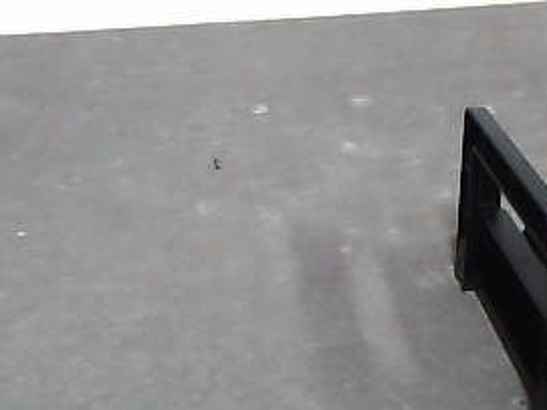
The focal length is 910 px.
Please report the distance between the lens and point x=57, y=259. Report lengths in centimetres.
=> I'd say 43.3 cm.
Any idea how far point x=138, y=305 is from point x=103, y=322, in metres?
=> Around 0.017 m, point to point.
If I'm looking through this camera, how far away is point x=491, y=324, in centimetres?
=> 36.5 cm or so.
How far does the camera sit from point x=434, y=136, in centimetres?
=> Depth: 54.2 cm.
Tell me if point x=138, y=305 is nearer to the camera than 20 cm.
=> No
